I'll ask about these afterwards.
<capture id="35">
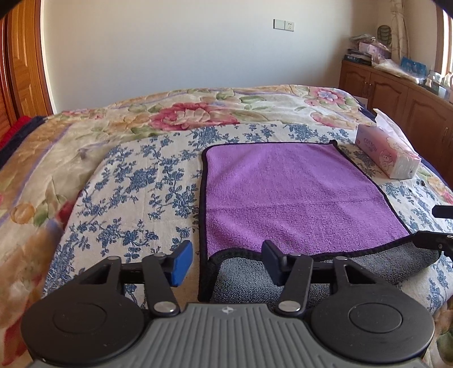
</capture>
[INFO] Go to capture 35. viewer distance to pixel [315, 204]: 260 millimeters
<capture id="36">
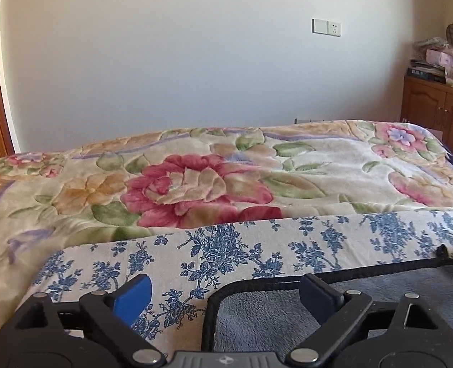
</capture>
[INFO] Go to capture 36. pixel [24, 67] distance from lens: 1113 millimeters
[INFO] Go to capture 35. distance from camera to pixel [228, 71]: 1365 millimeters
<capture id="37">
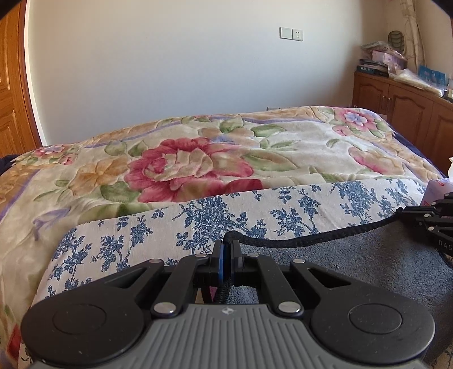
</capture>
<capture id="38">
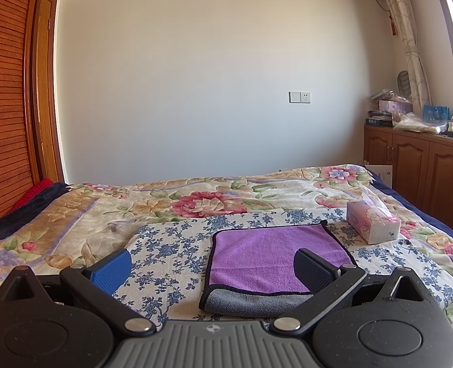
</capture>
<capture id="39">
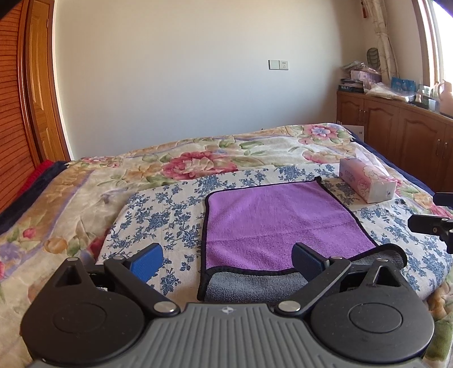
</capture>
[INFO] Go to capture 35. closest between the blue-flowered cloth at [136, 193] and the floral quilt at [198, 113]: the blue-flowered cloth
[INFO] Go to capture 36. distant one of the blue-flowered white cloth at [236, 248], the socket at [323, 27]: the socket
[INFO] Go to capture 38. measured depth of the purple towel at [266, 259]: 473 millimeters
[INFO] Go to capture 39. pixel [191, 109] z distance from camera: 1526 millimeters
